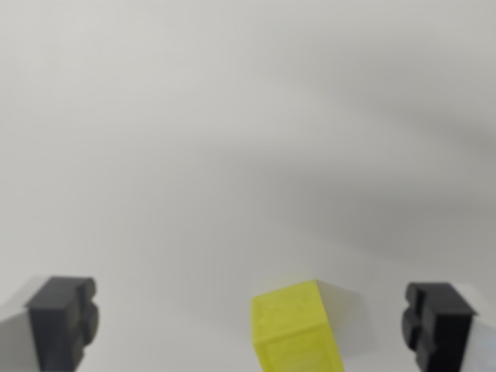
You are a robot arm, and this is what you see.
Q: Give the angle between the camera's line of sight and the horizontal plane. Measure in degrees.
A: 74
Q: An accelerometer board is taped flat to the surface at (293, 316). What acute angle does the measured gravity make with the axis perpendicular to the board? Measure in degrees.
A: 90
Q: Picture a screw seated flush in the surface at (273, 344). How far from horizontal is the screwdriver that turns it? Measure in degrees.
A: 88
